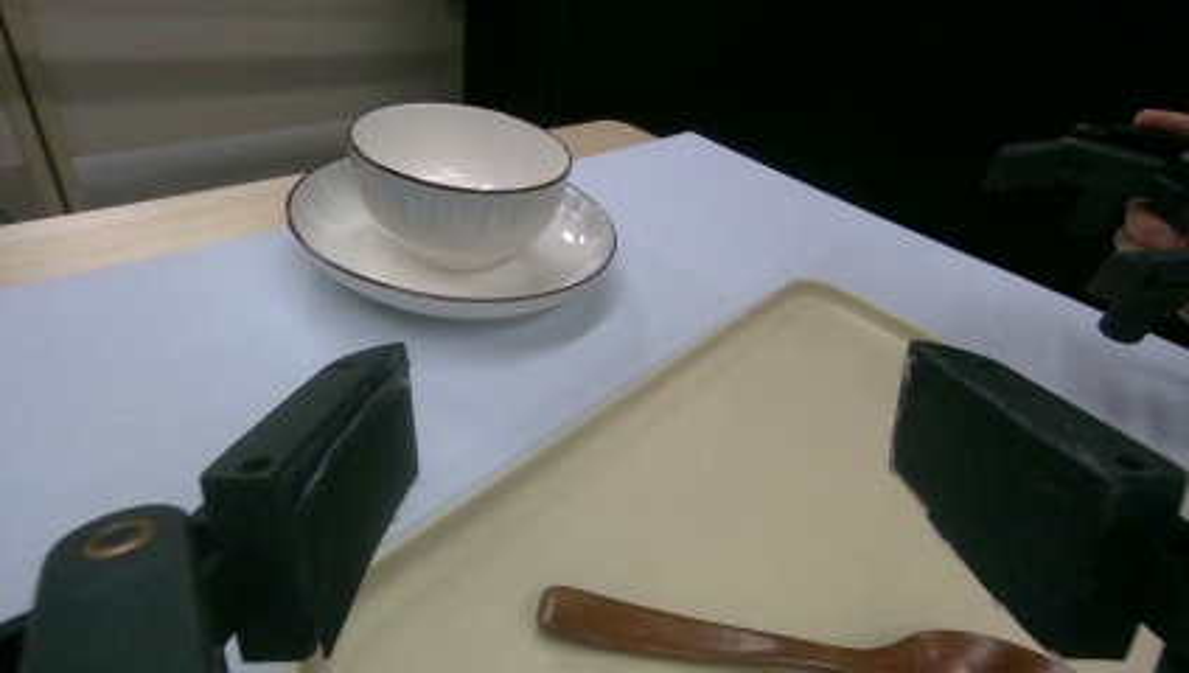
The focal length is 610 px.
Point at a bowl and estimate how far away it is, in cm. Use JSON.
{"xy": [461, 169], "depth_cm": 36.8}
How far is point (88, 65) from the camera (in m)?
1.127
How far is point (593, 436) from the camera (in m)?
0.261
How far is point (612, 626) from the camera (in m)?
0.193
